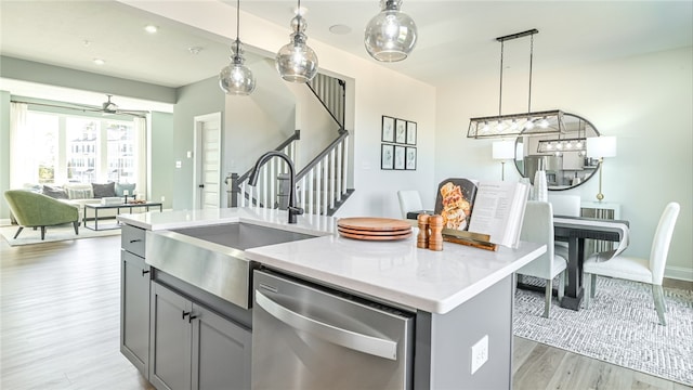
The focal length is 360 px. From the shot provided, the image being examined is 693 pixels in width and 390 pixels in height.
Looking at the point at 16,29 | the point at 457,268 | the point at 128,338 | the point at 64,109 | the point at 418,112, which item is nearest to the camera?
the point at 457,268

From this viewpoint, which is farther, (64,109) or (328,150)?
(64,109)

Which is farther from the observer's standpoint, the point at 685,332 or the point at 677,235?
the point at 677,235

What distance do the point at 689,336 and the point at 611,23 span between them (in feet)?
9.52

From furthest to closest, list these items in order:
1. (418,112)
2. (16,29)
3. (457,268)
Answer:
1. (418,112)
2. (16,29)
3. (457,268)

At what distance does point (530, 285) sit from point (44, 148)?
10.4 m

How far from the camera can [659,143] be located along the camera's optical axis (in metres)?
4.33

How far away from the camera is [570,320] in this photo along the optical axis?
9.60 ft

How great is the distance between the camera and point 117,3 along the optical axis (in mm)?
2623

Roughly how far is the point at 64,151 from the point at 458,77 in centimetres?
917

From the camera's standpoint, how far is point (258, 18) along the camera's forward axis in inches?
139

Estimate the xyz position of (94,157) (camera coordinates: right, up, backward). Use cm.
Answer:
(-648, 96, -920)

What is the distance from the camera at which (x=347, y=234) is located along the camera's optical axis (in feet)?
4.77

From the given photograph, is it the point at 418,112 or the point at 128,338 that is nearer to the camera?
the point at 128,338

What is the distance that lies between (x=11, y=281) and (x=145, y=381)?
283cm

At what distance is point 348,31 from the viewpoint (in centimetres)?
381

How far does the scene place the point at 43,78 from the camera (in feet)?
18.1

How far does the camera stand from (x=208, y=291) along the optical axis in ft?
4.75

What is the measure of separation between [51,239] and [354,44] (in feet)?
18.3

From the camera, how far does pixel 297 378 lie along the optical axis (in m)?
1.07

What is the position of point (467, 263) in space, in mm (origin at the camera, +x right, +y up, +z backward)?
(359, -204, -1062)

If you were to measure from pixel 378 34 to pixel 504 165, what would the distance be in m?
4.37

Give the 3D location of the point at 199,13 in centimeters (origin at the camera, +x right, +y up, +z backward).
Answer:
(-126, 155, -307)
